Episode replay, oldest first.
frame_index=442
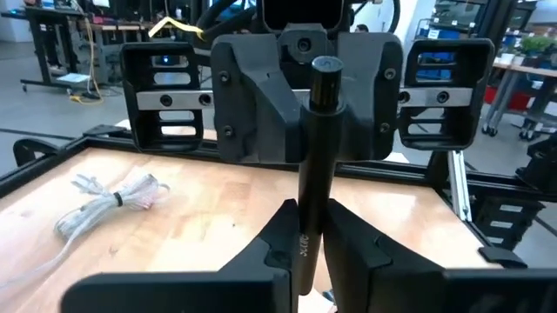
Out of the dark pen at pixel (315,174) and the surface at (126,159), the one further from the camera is the surface at (126,159).
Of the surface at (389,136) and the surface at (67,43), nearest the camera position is the surface at (389,136).
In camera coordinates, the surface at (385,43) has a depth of 12.6 centimeters.
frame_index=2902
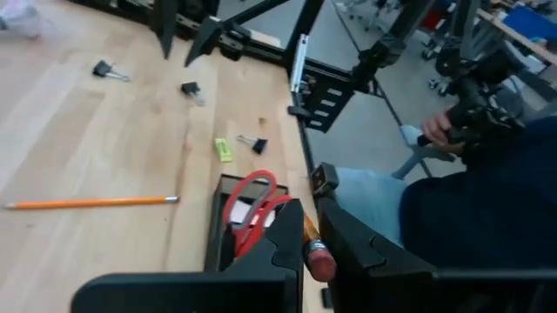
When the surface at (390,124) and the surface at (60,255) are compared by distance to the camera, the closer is the surface at (60,255).
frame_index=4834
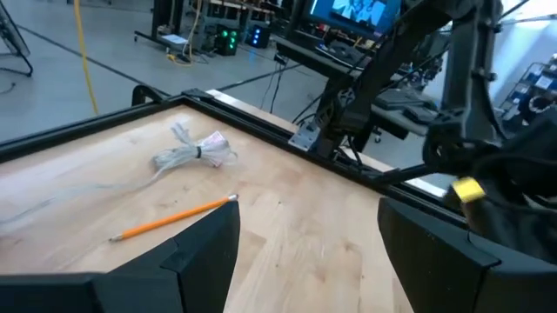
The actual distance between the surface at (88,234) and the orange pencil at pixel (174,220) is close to 9.6 centimeters.
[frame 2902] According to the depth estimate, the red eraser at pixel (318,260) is 7.8 centimeters from the camera.
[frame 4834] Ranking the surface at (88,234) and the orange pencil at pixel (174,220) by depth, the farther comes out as the orange pencil at pixel (174,220).
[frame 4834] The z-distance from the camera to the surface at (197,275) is 6.7 centimeters.
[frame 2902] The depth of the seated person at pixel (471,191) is 64.4 centimeters.
